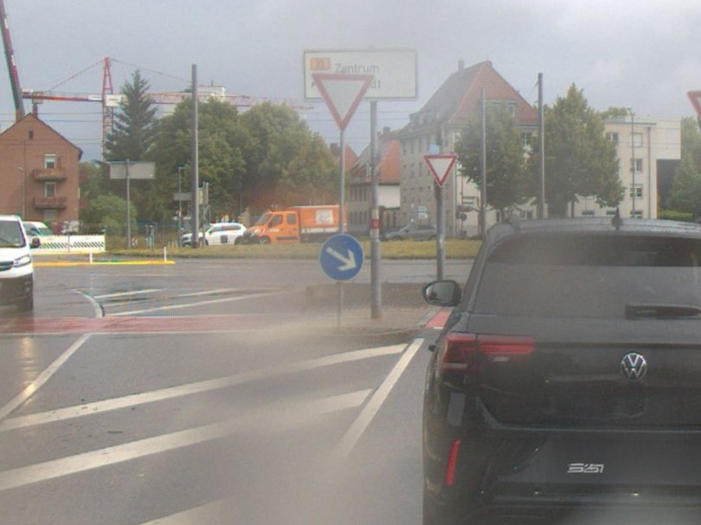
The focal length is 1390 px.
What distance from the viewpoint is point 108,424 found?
11.5m

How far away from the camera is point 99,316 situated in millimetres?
26388

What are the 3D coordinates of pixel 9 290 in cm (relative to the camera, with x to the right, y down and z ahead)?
(-666, 50, 2852)

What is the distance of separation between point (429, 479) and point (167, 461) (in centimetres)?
400

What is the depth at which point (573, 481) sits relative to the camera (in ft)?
18.3

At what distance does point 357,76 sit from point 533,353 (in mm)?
16976

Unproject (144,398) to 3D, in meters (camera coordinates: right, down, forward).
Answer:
(-1.86, 1.19, 13.11)

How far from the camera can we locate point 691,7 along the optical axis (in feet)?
57.7

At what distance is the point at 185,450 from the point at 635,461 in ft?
15.7

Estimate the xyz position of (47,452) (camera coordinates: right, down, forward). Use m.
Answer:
(-2.09, 1.26, 10.10)

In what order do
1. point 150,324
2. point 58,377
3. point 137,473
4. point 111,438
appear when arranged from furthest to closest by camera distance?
point 150,324
point 58,377
point 111,438
point 137,473

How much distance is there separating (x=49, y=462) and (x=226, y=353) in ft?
27.1

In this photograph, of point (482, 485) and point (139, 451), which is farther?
point (139, 451)

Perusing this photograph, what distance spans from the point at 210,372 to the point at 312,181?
403 centimetres

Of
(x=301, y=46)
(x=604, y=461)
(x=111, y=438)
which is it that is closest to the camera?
(x=604, y=461)

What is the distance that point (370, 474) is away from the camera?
570 cm

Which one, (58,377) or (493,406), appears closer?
(493,406)

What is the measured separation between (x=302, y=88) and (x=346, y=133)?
3.86 metres

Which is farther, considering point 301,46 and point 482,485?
point 301,46

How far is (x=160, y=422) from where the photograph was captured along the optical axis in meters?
11.5

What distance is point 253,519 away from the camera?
24.2ft

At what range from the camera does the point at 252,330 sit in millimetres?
22001

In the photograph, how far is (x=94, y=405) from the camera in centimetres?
1279
